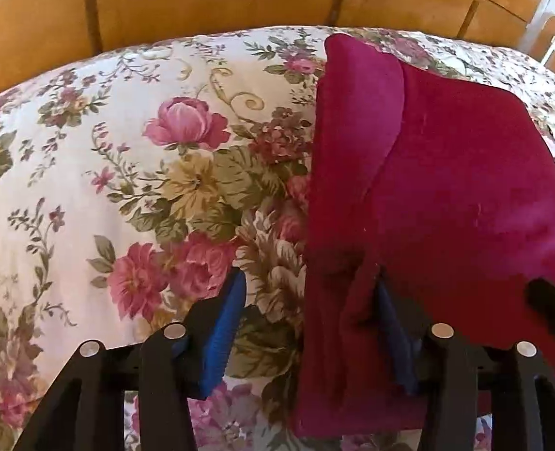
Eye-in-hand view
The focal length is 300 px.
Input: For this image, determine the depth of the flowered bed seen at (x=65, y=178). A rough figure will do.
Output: 18 centimeters
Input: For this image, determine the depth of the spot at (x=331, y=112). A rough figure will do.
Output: 15 centimeters
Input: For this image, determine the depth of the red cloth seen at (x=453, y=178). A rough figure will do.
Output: 14 centimeters
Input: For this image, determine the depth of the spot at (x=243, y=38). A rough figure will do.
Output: 31 centimeters
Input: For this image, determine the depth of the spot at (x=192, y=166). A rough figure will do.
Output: 20 centimeters
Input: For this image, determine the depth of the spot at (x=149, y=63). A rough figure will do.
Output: 26 centimeters
